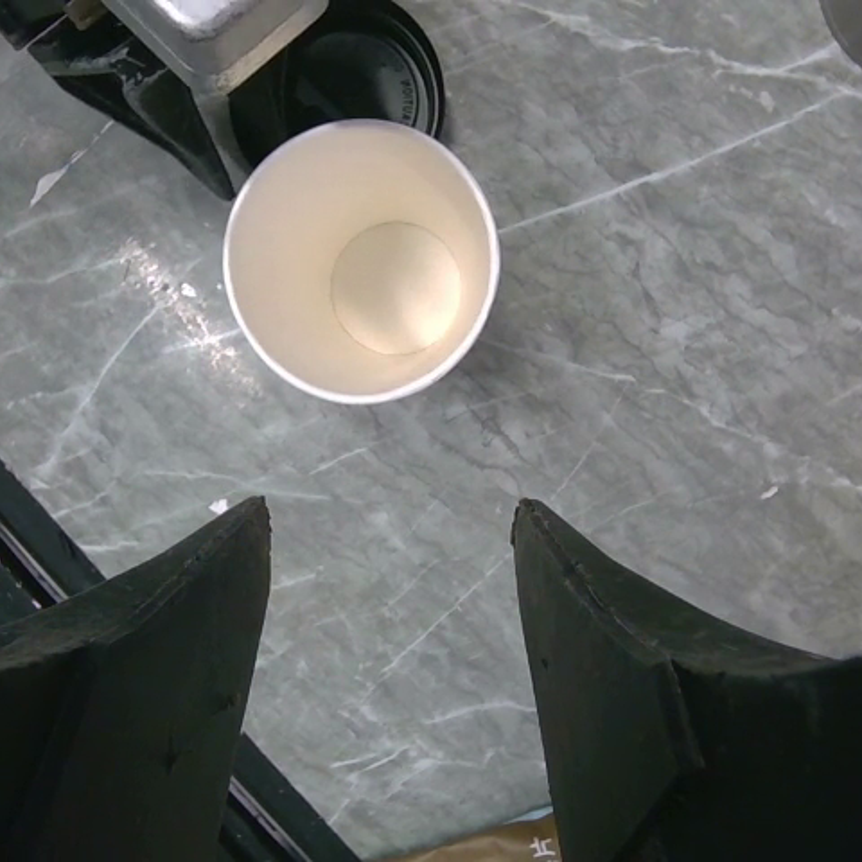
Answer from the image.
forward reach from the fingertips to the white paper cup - 0.188 m.
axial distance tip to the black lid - 0.248 m.
